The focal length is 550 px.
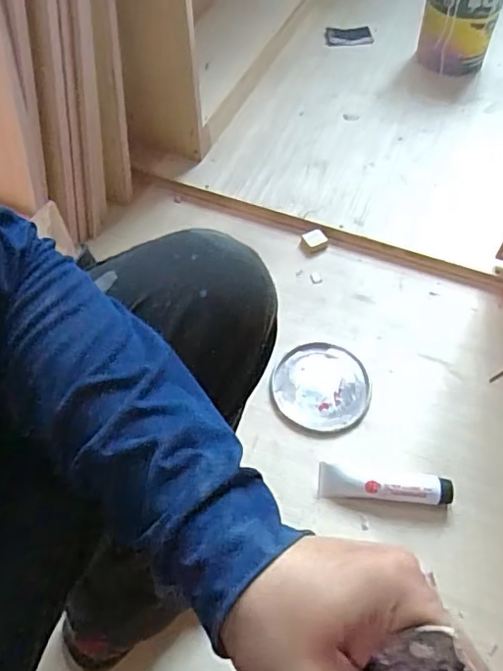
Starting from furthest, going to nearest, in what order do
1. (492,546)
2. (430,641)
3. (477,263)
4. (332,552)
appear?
(477,263)
(492,546)
(332,552)
(430,641)

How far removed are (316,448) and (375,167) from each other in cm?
54.4

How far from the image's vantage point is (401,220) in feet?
3.103

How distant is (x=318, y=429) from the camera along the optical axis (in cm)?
80.7

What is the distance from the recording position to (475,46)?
1100 millimetres

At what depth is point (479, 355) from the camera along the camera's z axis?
0.842 metres

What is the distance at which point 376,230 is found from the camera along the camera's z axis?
94.7cm

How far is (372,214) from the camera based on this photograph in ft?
3.109

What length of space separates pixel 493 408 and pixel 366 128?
59.2 cm

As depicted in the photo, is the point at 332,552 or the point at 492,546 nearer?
the point at 332,552

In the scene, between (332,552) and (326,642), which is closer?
(326,642)

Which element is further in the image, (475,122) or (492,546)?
(475,122)

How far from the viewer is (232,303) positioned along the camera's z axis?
438mm

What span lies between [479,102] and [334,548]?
1118mm

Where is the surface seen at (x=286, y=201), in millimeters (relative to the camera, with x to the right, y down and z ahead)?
(65, -243, 977)

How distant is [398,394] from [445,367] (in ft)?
0.289

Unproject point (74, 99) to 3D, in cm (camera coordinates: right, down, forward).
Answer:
(-27.2, -36.3, 82.7)

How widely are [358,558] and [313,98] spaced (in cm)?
102.6

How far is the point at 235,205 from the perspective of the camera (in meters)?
0.982

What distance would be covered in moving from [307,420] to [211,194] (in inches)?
17.89

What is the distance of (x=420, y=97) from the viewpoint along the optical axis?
3.664 feet

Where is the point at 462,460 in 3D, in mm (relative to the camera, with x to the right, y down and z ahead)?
(291, 170, 766)

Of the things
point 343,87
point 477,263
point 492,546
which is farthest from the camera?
point 343,87
